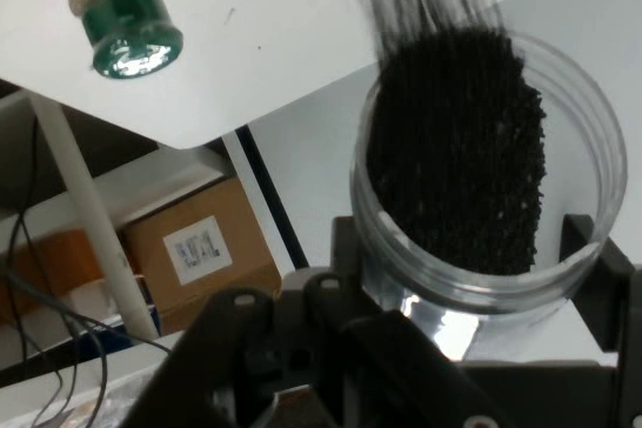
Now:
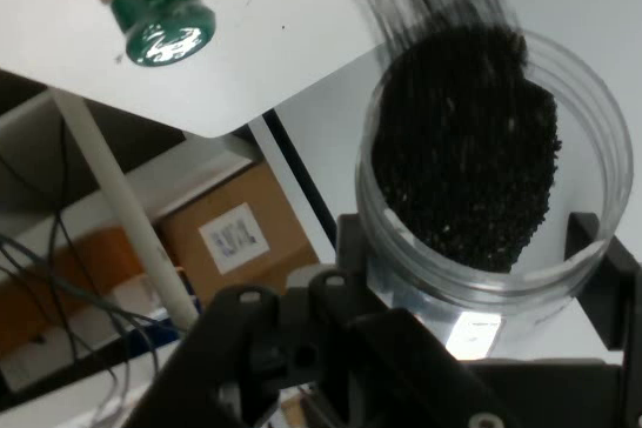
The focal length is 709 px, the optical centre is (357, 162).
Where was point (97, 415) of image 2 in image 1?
[38, 417]
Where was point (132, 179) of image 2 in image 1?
[99, 184]
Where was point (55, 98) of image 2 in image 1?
[31, 98]
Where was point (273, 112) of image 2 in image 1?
[246, 128]
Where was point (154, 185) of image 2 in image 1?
[122, 191]
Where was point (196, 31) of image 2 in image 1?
[163, 49]
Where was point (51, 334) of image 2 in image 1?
[2, 332]
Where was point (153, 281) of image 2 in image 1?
[111, 287]
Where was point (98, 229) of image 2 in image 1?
[60, 231]
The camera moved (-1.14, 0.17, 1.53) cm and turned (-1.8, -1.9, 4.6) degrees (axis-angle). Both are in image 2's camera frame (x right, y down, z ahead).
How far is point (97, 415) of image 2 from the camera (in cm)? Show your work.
In image 1: (38, 417)
Lens distortion: small
Corrected for the turn = (38, 417) rotated by (1.8, 1.9, -4.6) degrees = (89, 412)
Parallax in x = 89 − 97 = -8 px, too small to triangulate
Depth ≈ 76.2 cm
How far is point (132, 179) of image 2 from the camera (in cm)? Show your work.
In image 1: (99, 184)
Lens distortion: small
Corrected for the turn = (99, 184) rotated by (1.8, 1.9, -4.6) degrees = (127, 181)
Parallax in x = 127 − 132 = -5 px, too small to triangulate
Depth ≈ 117.8 cm
